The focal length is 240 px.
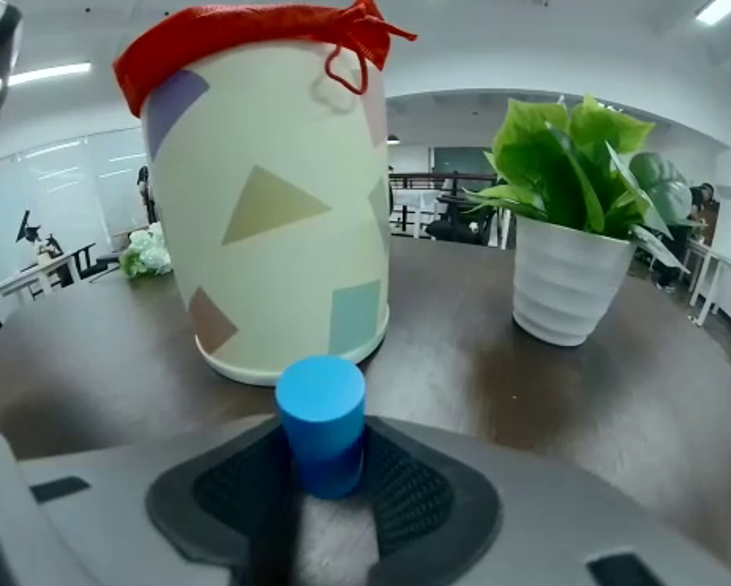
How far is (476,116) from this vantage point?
4104mm

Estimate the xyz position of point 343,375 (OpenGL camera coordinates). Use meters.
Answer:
(-0.008, -0.033, -0.091)

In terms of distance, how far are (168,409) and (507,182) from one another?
0.302 m

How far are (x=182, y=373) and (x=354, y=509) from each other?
0.508ft

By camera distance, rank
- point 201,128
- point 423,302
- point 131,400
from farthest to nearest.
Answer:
point 423,302
point 131,400
point 201,128

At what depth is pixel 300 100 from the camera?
8.6 centimetres

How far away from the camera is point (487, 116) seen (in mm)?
4010

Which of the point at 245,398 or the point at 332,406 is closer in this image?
the point at 332,406

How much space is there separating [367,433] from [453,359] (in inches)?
3.90

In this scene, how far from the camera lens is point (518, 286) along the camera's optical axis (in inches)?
7.99

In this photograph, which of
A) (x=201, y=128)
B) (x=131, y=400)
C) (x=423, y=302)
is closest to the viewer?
(x=201, y=128)

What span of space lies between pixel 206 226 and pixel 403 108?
5.604 meters

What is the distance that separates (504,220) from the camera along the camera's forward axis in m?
2.925

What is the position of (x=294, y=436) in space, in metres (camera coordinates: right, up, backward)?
(-0.026, -0.056, -0.080)

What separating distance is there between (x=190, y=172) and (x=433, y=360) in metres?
0.187

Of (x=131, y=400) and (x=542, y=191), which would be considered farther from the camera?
(x=542, y=191)

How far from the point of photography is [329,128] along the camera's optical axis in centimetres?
9.9

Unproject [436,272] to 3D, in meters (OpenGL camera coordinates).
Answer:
(0.103, 0.030, -0.341)

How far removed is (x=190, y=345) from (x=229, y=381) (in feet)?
0.245

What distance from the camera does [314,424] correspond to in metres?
0.075

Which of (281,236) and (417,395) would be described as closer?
(281,236)

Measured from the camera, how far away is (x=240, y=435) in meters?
0.075

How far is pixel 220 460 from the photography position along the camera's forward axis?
5.5cm
